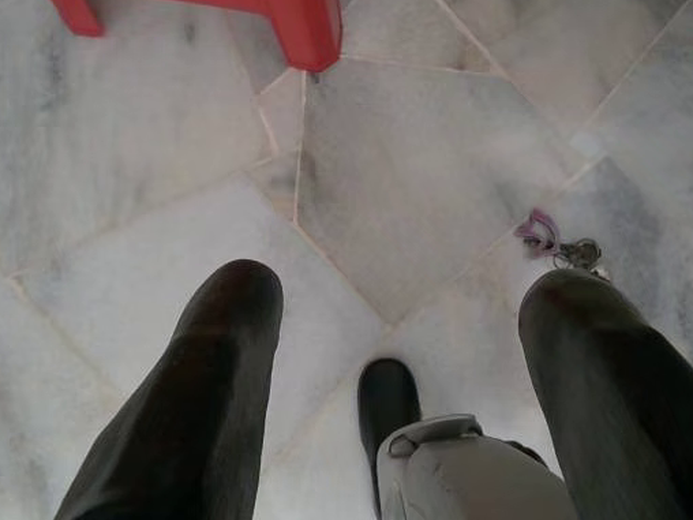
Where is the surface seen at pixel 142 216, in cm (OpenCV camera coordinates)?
(-24.8, -5.3, 67.9)

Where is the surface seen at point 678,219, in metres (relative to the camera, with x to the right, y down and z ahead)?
(0.401, -0.049, 0.656)

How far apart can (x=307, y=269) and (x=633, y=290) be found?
0.391 m

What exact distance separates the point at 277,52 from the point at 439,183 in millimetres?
256

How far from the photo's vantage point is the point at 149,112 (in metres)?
0.689

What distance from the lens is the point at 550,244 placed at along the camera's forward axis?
654 millimetres

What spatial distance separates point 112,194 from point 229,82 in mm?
198

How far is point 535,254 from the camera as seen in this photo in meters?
0.655

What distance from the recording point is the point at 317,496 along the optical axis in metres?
0.638

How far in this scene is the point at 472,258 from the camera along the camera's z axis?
0.657m

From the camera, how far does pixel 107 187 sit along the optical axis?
0.684m

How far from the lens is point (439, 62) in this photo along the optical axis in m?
0.683

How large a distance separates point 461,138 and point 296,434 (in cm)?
40.5

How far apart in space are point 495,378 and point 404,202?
0.771 feet

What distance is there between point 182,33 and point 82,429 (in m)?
0.496

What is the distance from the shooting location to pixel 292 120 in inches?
26.81

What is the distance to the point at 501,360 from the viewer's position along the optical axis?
0.645 metres

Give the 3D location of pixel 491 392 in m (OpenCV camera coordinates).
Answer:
(0.170, 0.156, 0.641)
